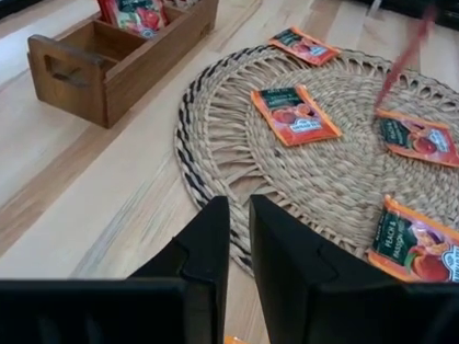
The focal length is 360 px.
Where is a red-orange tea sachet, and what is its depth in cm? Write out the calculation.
Position in the image: (417, 138)
Endpoints: (380, 129), (456, 147)
Apparent size = sqrt((456 - 380)^2 + (147 - 129)^2) = 78 px
True size: about 7.6 cm
Distance = focal length * true size / apparent size = 360 * 7.6 / 78 = 35.1 cm
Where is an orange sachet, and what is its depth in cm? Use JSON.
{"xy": [290, 39], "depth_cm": 45.6}
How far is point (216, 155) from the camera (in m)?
0.300
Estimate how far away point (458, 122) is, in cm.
38.7
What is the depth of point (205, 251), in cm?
7.0
